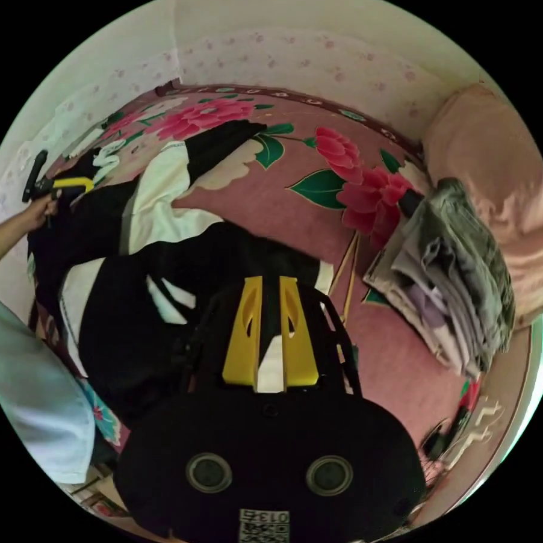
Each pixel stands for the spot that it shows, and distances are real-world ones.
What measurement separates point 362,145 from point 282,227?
25.43 inches

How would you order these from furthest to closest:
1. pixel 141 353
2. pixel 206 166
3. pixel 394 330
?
1. pixel 206 166
2. pixel 394 330
3. pixel 141 353

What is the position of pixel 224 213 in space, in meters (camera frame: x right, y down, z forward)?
(-0.107, -0.134, 0.368)

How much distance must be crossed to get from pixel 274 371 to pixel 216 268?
19.4 cm

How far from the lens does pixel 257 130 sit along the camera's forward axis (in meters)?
0.51

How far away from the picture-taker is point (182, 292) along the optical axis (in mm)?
267

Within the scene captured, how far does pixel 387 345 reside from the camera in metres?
0.28

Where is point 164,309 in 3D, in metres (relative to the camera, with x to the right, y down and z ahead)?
(-0.183, 0.062, 0.249)

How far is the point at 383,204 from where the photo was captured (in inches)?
17.12

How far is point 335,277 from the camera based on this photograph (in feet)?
1.08

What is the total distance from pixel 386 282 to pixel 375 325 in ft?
0.30

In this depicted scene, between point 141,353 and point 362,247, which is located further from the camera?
point 362,247

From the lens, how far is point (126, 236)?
0.986 feet

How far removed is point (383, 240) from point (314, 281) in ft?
0.83

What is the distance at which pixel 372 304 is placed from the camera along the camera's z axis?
314 millimetres

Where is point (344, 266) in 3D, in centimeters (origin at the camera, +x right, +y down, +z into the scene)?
(15.6, -1.2, 34.2)

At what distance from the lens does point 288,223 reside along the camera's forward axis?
1.216 feet

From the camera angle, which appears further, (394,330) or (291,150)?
(291,150)

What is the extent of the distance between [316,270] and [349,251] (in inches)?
4.69

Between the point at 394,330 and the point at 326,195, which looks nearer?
the point at 394,330

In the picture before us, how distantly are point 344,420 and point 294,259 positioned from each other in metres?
0.27

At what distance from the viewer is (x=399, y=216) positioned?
0.42 m

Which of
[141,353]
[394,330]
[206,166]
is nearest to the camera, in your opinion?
[141,353]
